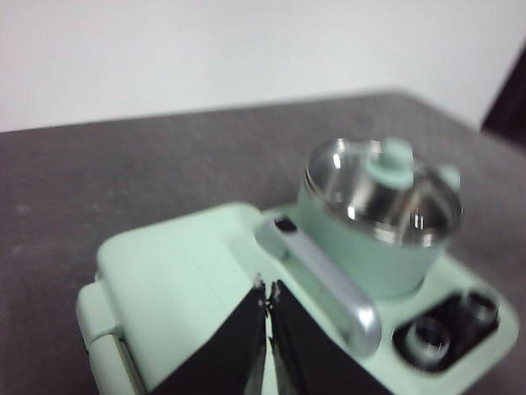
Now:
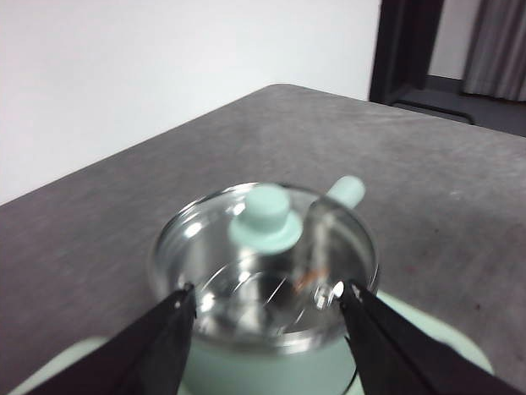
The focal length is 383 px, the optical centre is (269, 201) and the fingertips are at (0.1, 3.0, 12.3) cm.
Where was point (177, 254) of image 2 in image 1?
[321, 169]
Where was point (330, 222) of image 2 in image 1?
[427, 190]
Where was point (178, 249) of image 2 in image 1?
[321, 168]
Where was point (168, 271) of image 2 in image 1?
[314, 177]
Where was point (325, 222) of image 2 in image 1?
[422, 189]
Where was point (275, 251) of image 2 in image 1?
[391, 185]
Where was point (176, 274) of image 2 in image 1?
[317, 182]
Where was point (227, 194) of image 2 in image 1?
[365, 143]
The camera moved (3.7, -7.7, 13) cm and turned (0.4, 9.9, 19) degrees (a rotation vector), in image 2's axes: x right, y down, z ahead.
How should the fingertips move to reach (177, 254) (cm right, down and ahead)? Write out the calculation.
In image 1: (321, 169)
Lens distortion: small
Corrected for the turn = (321, 169) rotated by (-0.4, -9.9, -19) degrees = (243, 168)
Disparity in y = 168 - 254 = -86 px
Pixels from centre = 168 - 201 = -33 px
Depth = (focal length × move down - pixels from centre × move ahead) / disparity = (383 × (-7.7) - (-33) × 13) / (-86) = (-2949.1 - (-429)) / (-86) = -2520.1 / (-86) = 29.3 cm
Right of the camera = (x - centre x) × depth / focal length = (177 - 269) × 29.3 / 383 = -7.0 cm
Down from the camera = (y - centre y) × depth / focal length = (254 - 201) × 29.3 / 383 = 4.1 cm
From the fingertips = (right, down, depth) - fingertips = (-7.0, 4.1, 29.3) - (0.1, 3.0, 12.3) = (-7.1, 1.1, 17.0) cm
Would the fingertips close on that exact spot? no
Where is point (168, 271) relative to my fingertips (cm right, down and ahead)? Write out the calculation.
In image 1: (314, 177)
Lens distortion: small
Corrected for the turn = (314, 177) rotated by (-0.4, -9.9, -19) degrees = (239, 177)
Disparity in y = 177 - 271 = -94 px
Pixels from centre = 177 - 201 = -24 px
Depth = (focal length × move down - pixels from centre × move ahead) / disparity = (383 × (-7.7) - (-24) × 13) / (-94) = (-2949.1 - (-312)) / (-94) = -2637.1 / (-94) = 28.1 cm
Right of the camera = (x - centre x) × depth / focal length = (168 - 269) × 28.1 / 383 = -7.4 cm
Down from the camera = (y - centre y) × depth / focal length = (271 - 201) × 28.1 / 383 = 5.1 cm
From the fingertips = (right, down, depth) - fingertips = (-7.4, 5.1, 28.1) - (0.1, 3.0, 12.3) = (-7.5, 2.1, 15.8) cm
Would the fingertips close on that exact spot? no
